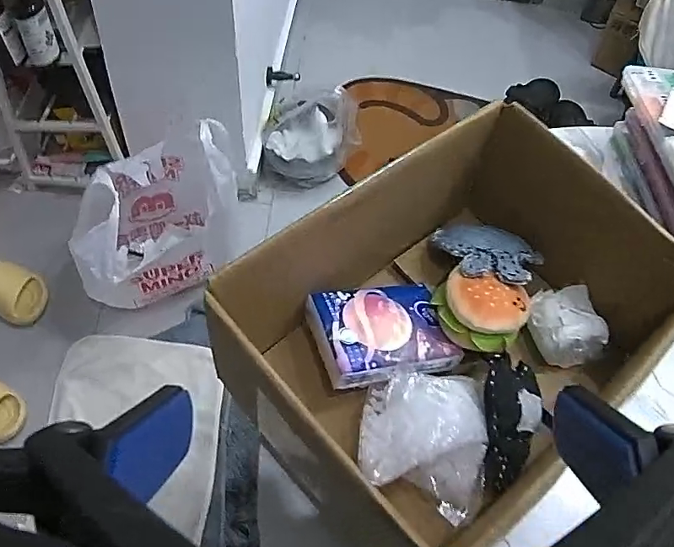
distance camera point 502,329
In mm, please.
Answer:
Somewhere near 317 millimetres.
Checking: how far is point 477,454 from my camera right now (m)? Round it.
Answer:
I'd say 0.29 metres.
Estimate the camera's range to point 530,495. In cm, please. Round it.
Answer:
Point 530,495 sits about 23 centimetres away.
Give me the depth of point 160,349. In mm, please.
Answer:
1094 millimetres, roughly.
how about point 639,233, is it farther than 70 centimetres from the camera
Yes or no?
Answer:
no
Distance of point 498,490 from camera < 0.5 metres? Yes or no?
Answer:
yes
